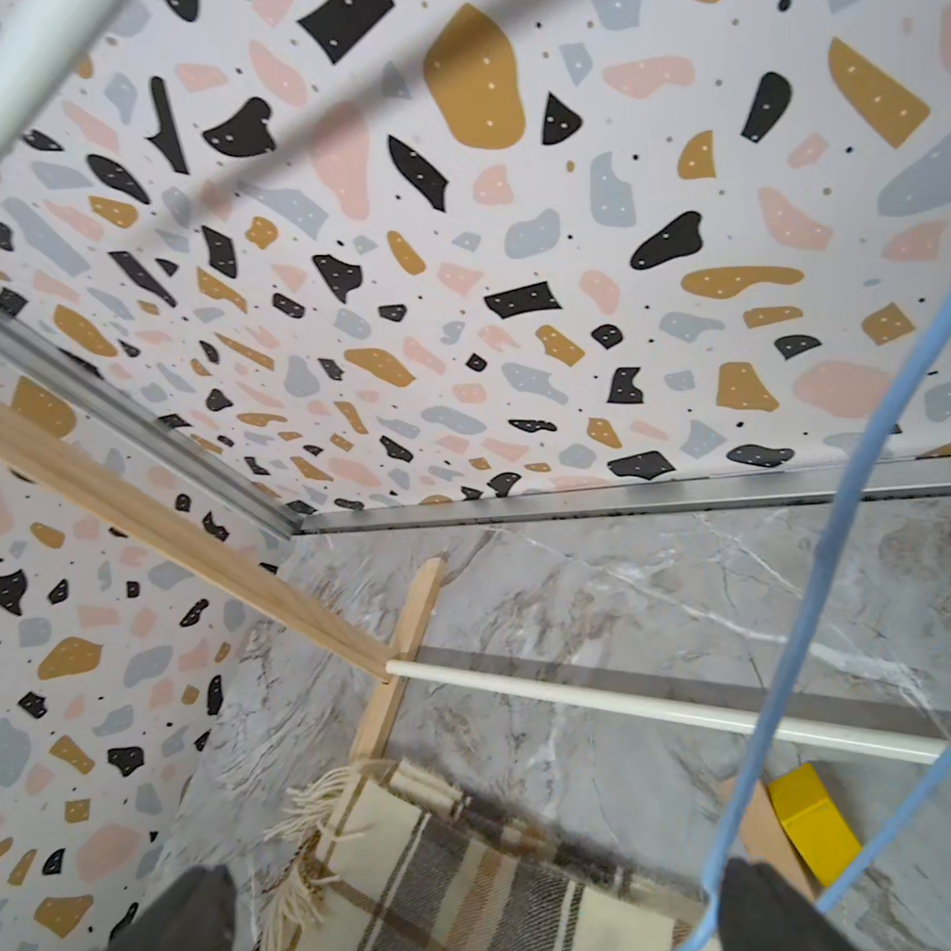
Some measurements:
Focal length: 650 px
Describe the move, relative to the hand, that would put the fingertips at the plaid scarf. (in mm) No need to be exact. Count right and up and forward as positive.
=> -17, -335, 208
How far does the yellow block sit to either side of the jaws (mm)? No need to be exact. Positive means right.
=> 180
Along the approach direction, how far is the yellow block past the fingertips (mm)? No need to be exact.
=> 190
